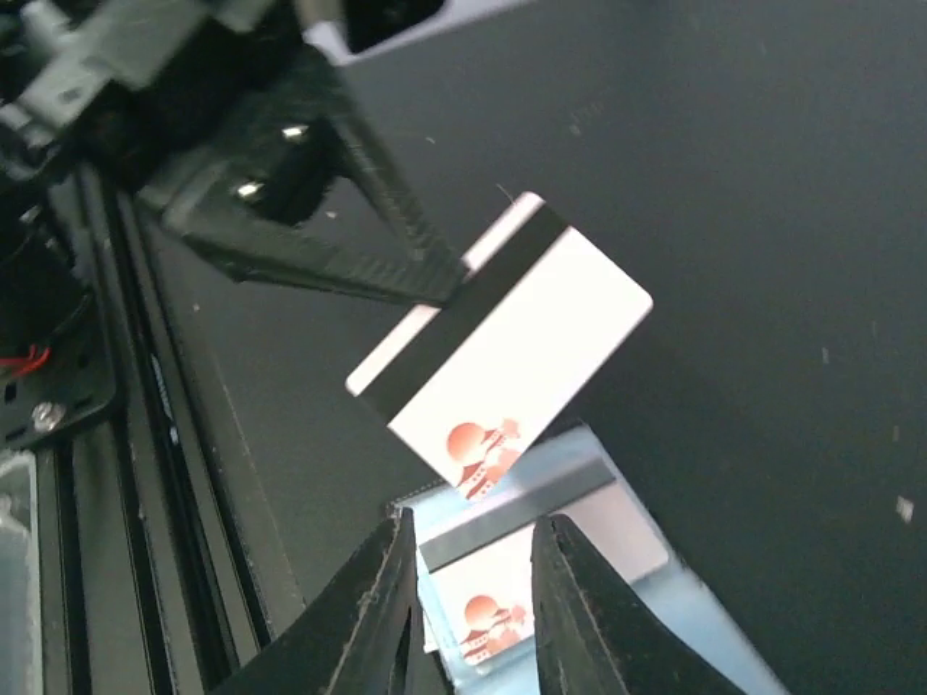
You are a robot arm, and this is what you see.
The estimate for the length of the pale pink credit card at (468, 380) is 0.085 m.
